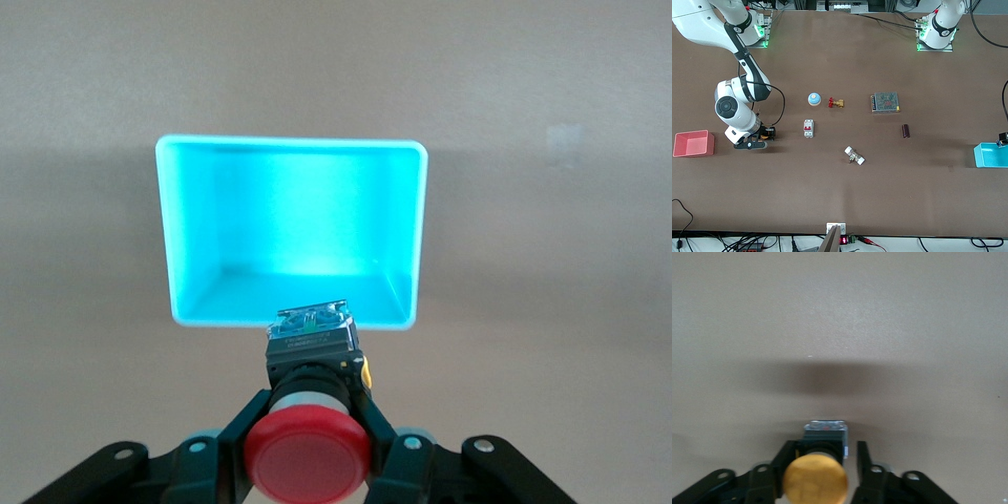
* **lens-to-point at x=641, y=118 distance:** 0.278 m
* **sensor-to-red button at x=307, y=459 distance:** 0.117 m
* **line length the red button at x=307, y=459 to the point at x=377, y=240:** 0.202 m
